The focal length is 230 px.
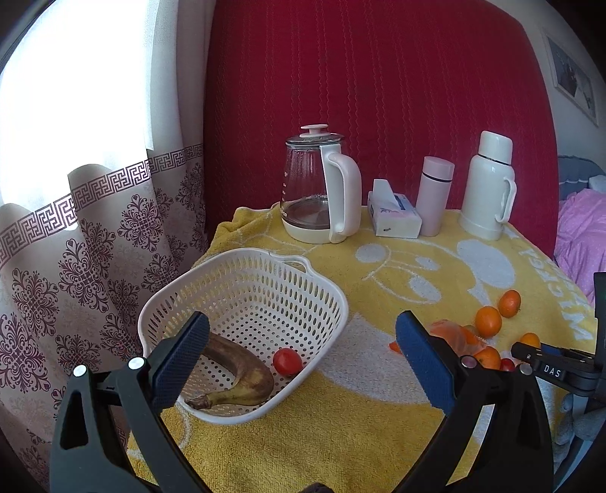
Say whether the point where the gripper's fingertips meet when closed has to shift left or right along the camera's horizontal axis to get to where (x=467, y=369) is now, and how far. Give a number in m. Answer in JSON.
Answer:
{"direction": "right", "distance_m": 0.060}

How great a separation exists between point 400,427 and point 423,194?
0.41 meters

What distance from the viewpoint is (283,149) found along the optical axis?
788 millimetres

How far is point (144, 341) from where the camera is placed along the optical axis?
155 millimetres

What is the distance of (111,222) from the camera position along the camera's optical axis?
1.362 feet

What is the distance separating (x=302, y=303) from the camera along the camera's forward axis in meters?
0.24

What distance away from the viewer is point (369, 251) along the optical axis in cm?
39.4

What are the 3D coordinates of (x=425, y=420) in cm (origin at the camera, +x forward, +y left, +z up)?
(14.9, -11.7, -16.1)

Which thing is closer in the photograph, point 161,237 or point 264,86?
point 161,237

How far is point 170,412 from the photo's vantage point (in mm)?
155

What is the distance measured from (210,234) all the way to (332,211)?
2.332ft

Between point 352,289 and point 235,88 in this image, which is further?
point 235,88

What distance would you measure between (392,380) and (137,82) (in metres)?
0.82

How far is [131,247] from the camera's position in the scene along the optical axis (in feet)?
1.54

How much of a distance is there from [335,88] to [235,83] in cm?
38.8

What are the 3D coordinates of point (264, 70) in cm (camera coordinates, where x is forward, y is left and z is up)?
(69.2, 13.8, 68.3)

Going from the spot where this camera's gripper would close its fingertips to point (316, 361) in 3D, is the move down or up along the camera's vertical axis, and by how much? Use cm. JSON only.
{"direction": "down", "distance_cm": 4.3}

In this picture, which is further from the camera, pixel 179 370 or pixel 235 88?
pixel 235 88

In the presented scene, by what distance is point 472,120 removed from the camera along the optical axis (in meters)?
0.65

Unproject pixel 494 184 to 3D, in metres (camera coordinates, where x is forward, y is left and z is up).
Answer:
(0.361, -0.424, 0.139)

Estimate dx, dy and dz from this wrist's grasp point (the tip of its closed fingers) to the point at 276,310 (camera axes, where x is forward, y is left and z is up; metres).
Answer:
(0.138, 0.029, -0.039)

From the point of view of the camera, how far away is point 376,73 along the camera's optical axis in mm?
655

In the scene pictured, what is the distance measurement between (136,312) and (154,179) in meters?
0.39

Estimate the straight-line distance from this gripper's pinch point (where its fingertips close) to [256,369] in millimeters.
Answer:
86

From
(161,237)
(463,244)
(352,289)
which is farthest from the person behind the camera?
(161,237)

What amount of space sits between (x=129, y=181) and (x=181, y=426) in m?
0.50

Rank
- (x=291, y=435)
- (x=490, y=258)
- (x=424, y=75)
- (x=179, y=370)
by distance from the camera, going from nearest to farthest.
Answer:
1. (x=179, y=370)
2. (x=291, y=435)
3. (x=490, y=258)
4. (x=424, y=75)
